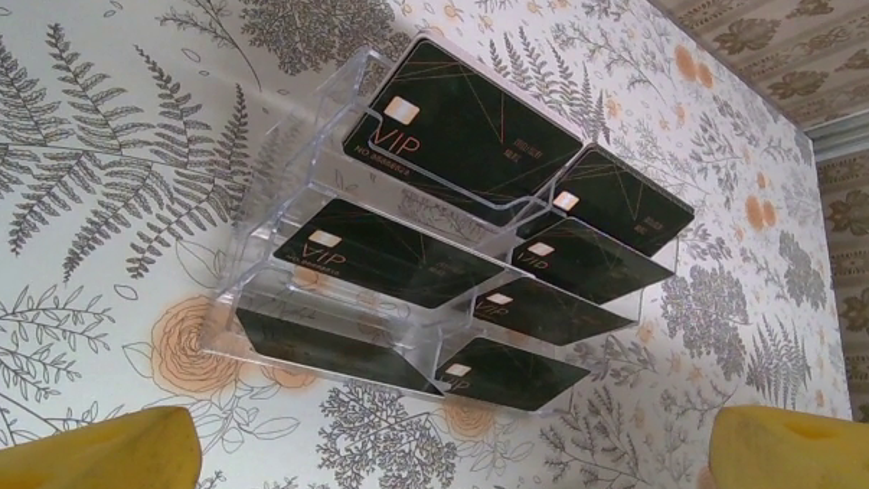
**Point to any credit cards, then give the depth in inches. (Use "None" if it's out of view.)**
(467,136), 9 inches

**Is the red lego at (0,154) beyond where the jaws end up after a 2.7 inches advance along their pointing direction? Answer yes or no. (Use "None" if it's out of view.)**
None

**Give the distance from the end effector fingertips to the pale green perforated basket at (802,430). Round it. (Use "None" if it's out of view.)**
None

